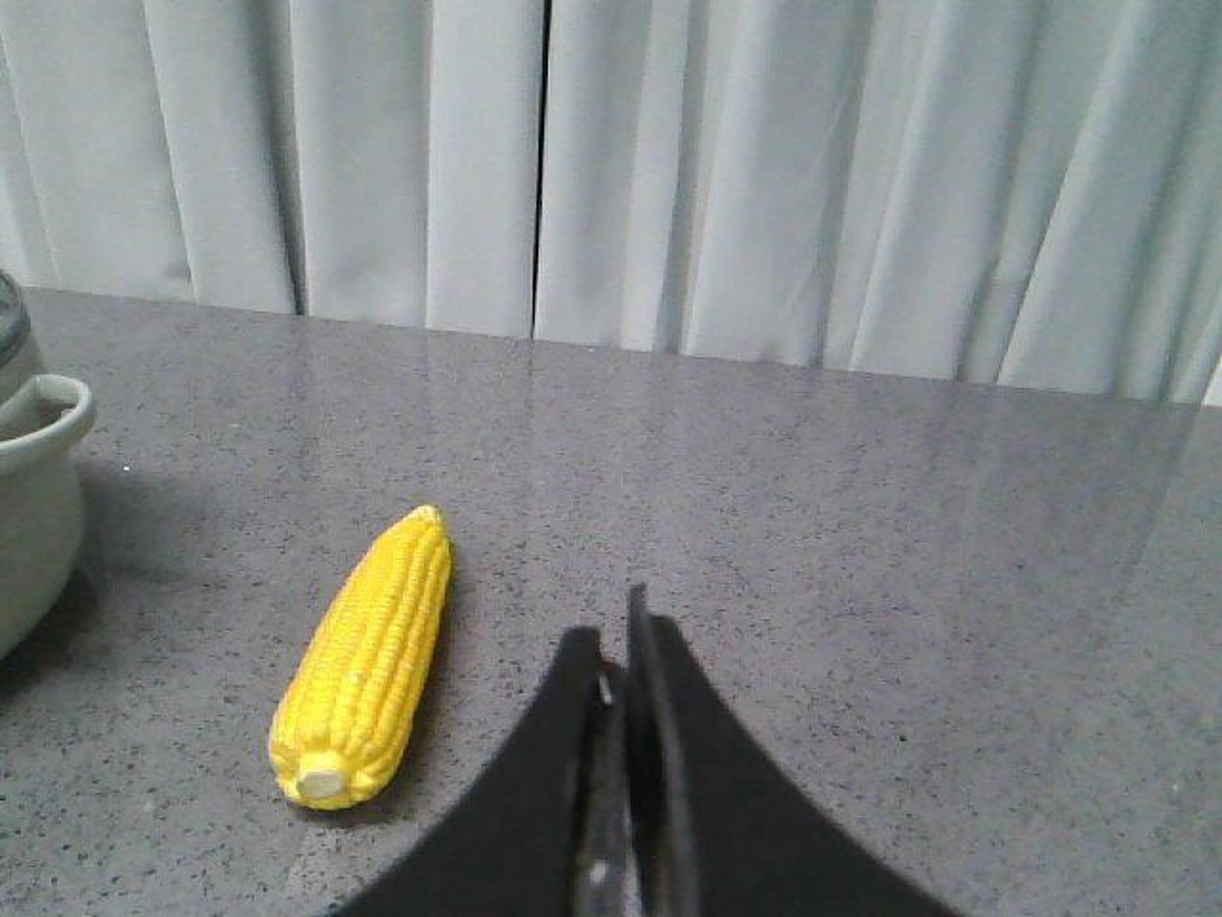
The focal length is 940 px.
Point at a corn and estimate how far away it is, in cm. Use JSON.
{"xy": [340, 726], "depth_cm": 34.1}
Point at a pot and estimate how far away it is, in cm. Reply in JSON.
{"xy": [44, 409], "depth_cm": 38.8}
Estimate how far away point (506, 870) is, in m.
0.07
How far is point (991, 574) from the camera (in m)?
0.54
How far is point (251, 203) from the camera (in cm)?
75.5
